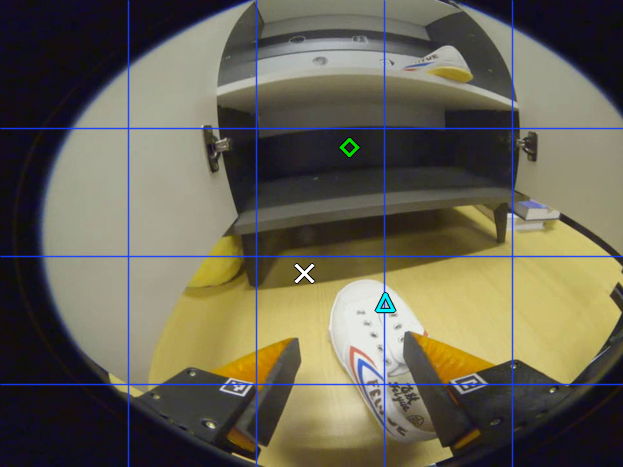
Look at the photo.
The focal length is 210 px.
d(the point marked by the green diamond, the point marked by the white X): 32.8 cm
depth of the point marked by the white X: 29.8 cm
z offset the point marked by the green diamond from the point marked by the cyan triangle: 24.8 cm
